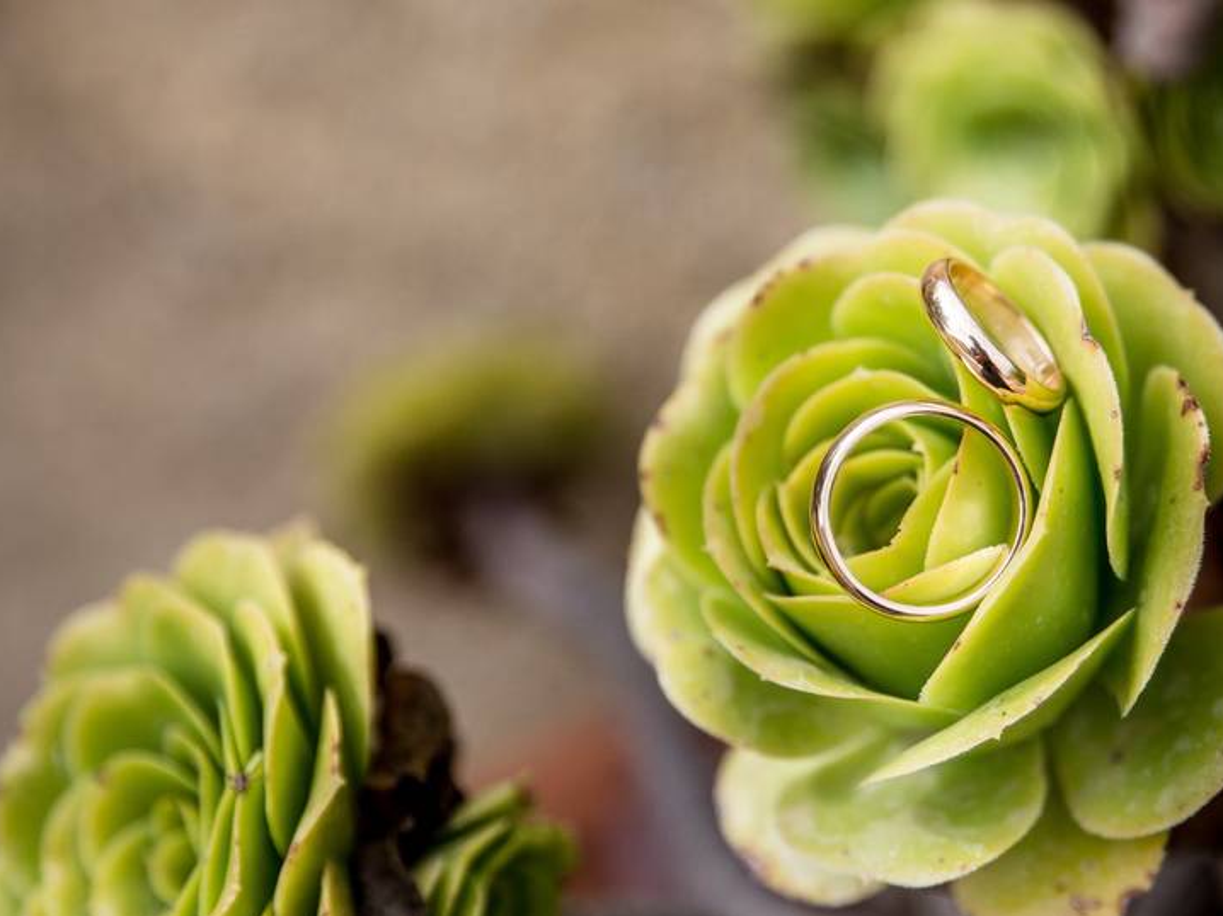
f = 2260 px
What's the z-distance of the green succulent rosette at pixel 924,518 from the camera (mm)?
215mm
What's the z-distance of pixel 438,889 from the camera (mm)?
226mm
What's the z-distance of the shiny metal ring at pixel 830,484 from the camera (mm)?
212mm
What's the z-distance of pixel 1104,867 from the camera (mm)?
216mm
